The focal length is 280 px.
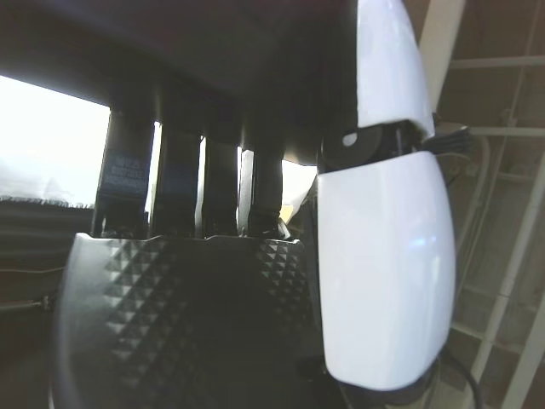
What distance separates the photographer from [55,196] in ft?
1.13

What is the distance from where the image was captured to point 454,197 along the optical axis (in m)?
2.04

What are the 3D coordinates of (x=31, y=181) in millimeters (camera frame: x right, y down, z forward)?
(-288, -51, 318)

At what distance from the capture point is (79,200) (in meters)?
0.36

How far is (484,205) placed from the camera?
198.9cm

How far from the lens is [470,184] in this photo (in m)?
2.00

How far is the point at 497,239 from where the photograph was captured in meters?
1.98

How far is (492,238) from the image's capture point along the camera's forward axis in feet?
6.52

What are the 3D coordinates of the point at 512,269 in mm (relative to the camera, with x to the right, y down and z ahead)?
(1253, 244, 1502)

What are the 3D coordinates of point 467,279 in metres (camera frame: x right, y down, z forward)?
(1.349, 0.399, 2.023)

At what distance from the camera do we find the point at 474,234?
200.5 cm

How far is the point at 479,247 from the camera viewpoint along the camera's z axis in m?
2.01

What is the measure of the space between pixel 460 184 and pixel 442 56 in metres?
0.87
